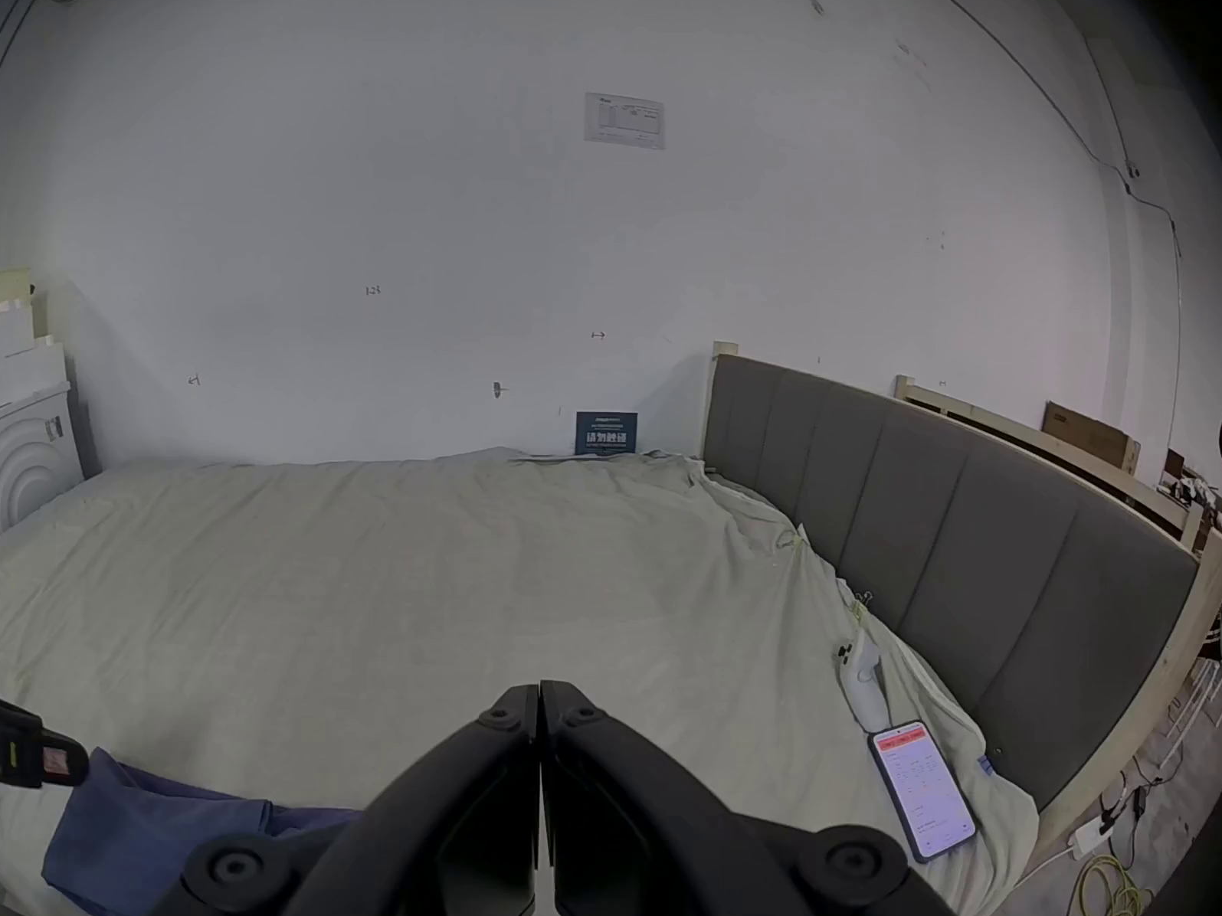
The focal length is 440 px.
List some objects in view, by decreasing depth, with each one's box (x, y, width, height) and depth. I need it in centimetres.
- dark blue sign: [575, 412, 62, 43], 123.1 cm
- white handheld device: [837, 624, 53, 110], 39.0 cm

